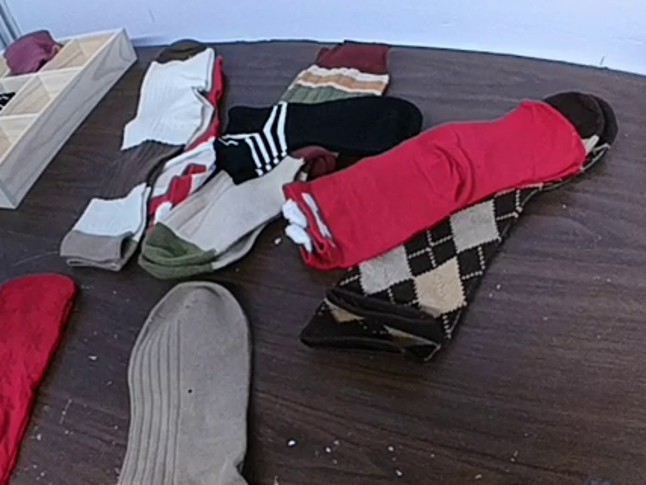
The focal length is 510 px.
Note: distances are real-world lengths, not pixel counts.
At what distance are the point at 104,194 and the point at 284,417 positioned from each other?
27.6cm

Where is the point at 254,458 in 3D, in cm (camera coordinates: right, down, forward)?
(-4.0, 12.3, 27.3)

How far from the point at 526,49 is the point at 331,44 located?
217mm

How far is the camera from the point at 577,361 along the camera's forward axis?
274mm

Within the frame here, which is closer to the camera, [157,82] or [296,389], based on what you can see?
[296,389]

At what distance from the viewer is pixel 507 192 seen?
34.6cm

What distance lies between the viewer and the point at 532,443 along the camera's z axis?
0.250 meters

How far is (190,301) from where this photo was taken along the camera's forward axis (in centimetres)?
32.5

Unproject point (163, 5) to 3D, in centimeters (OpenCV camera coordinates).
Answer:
(-21.1, -30.9, 60.1)

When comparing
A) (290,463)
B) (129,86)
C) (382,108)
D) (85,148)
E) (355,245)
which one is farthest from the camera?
(129,86)

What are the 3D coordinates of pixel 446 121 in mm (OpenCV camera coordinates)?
(107, -106, 433)

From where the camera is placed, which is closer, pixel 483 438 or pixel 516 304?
pixel 483 438

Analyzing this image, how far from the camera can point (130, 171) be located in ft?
1.448

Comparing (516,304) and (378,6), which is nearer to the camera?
(516,304)

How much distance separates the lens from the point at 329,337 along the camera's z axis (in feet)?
1.004

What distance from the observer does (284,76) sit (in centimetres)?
52.2

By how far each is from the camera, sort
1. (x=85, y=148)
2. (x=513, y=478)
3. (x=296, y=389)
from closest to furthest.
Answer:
(x=513, y=478) < (x=296, y=389) < (x=85, y=148)

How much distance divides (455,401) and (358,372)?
60mm

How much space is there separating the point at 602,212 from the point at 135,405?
1.162 feet

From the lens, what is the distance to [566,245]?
32.9cm

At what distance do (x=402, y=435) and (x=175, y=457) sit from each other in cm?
13.4

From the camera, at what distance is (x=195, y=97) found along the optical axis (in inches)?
18.23

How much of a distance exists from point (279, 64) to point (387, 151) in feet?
0.728
